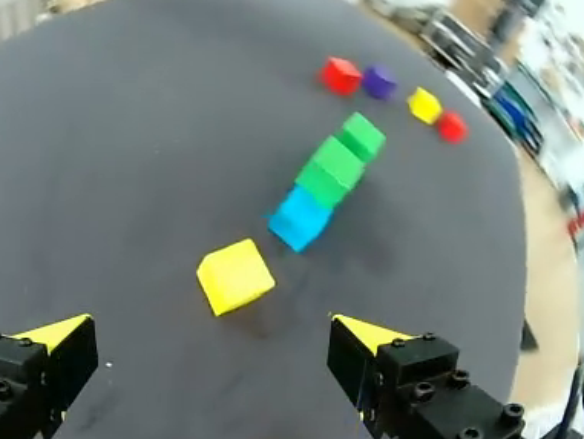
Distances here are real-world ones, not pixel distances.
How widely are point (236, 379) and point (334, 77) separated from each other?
0.319 metres

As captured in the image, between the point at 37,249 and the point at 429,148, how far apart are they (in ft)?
1.395

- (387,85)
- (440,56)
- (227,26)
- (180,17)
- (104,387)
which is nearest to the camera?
(104,387)

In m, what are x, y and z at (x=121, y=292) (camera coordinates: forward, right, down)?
(0.164, -0.096, 0.043)

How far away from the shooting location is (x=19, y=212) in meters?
0.151

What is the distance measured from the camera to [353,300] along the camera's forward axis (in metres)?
0.232

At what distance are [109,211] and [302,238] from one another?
0.129 m

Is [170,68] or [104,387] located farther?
[170,68]

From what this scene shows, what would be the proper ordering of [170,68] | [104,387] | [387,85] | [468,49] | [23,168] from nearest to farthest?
[104,387], [23,168], [170,68], [387,85], [468,49]

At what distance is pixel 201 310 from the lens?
0.595 feet

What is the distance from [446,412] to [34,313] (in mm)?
192

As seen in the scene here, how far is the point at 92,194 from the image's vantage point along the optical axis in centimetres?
18.1

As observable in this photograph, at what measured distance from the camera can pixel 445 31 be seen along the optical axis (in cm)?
292.4

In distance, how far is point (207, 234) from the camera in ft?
0.676

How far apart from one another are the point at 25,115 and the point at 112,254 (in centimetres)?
14.2

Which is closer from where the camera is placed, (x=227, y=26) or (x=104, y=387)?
(x=104, y=387)

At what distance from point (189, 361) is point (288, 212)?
0.365 ft

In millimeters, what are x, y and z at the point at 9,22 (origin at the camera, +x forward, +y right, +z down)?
(345, -505, -379)

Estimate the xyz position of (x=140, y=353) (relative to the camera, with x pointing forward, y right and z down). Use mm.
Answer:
(154, -80, 76)

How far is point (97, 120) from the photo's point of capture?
207 mm

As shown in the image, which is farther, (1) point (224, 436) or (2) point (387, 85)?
(2) point (387, 85)

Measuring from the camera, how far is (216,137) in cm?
24.8

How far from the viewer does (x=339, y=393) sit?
194mm
